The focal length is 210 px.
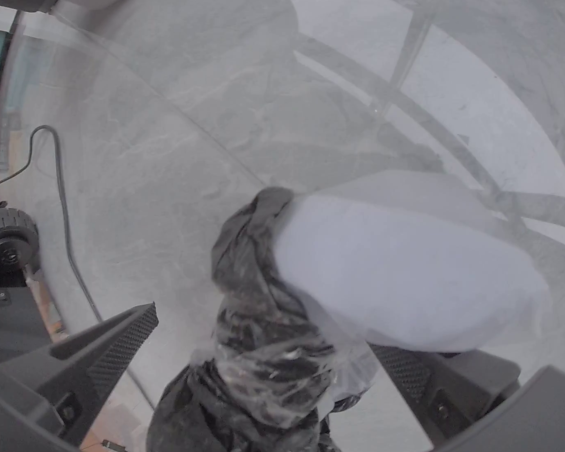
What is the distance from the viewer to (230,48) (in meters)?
0.097

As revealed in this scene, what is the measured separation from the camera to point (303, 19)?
8.4cm

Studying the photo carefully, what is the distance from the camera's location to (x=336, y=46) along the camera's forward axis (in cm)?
8.5

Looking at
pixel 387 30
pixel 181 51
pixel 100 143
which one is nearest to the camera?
pixel 387 30

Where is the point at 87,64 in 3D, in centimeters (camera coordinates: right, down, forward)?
(-20.9, -17.3, 12.9)

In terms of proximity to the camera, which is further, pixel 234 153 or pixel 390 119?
pixel 234 153

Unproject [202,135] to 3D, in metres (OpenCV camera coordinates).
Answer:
(-0.047, -0.053, 0.112)

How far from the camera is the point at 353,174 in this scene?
99 millimetres

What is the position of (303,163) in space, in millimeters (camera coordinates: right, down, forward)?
(11, -31, 103)

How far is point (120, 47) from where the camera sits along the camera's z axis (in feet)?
0.376

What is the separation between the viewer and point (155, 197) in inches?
5.04

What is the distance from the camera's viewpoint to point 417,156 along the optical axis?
0.094m

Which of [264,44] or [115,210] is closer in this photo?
[264,44]

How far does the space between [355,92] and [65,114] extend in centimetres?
30.6

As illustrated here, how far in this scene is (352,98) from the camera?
0.297 ft

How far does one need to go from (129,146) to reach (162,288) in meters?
0.110

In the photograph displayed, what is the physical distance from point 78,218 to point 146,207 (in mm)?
122

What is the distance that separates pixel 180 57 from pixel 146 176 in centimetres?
8.7

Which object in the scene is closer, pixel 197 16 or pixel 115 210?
pixel 197 16

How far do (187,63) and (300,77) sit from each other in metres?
0.078

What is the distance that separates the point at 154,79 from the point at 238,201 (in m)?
0.112

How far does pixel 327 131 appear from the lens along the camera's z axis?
0.097 m

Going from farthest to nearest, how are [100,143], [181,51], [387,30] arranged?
[100,143]
[181,51]
[387,30]
